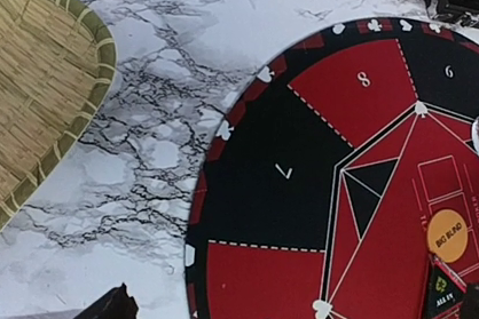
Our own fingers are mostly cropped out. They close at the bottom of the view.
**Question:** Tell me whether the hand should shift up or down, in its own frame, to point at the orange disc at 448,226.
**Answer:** In the gripper's frame, pointing straight at the orange disc at 448,226 requires the gripper to move down.

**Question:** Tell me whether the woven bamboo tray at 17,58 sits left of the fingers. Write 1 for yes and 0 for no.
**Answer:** 1

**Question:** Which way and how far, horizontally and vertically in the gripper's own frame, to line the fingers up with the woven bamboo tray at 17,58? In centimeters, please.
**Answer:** It's 21.3cm left and 2.3cm up in the gripper's frame.

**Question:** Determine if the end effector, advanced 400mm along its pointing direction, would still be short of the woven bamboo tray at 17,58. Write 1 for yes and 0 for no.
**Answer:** 0

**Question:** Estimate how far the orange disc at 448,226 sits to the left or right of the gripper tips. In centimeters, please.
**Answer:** 14.0cm right, approximately.

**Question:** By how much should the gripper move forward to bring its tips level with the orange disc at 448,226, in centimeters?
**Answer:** Around 18.8cm to go.

